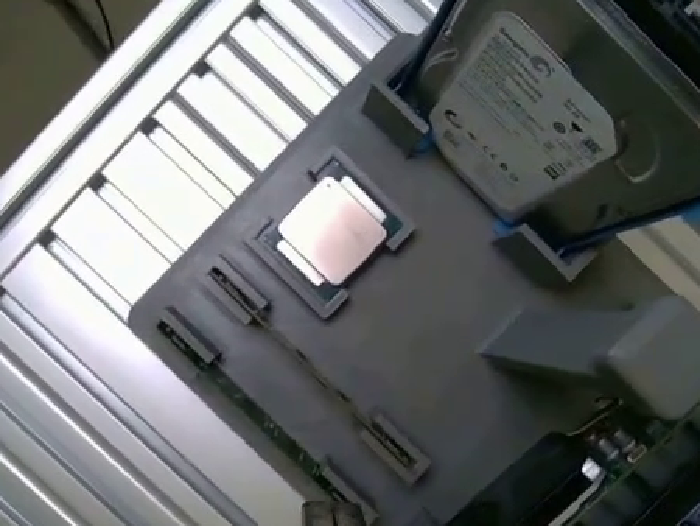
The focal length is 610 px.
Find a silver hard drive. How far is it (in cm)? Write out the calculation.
Location: (532, 100)
Edges: (455, 10), (658, 209)
Size in pixels = sqrt((658 - 455)**2 + (209 - 10)**2) = 284 px
Actual size ~ 9.7 cm
Distance = focal length * actual size / size in pixels = 610 * 9.7 / 284 = 20.8 cm
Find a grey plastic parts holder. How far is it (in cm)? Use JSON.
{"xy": [470, 326], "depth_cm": 31.1}
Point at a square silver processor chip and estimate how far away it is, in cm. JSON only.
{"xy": [332, 231], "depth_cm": 29.6}
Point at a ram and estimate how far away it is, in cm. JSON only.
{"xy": [260, 408], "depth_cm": 31.5}
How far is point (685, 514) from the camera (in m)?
0.30
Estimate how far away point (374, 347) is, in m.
0.31
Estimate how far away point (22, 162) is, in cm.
31.5
